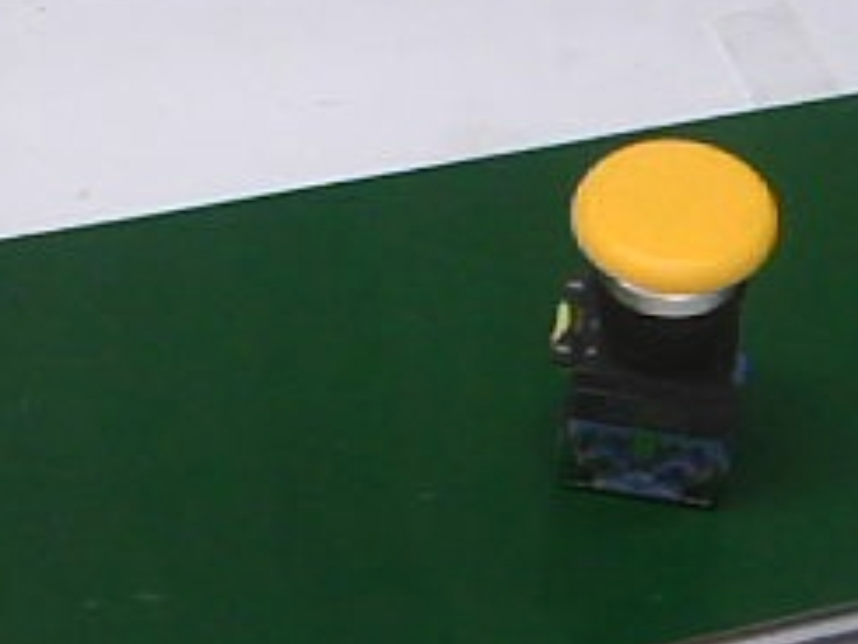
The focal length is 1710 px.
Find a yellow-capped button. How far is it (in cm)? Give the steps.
Location: (677, 218)
Endpoints: (572, 204), (774, 229)
Span in pixels = √((774 - 572)² + (229 - 204)²) = 204 px
Actual span ≈ 3.7 cm
Depth = focal length · actual span / span in pixels = 1710 · 3.7 / 204 = 31.0 cm
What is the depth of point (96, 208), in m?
0.519
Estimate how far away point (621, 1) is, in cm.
58.2
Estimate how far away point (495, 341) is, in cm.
39.8
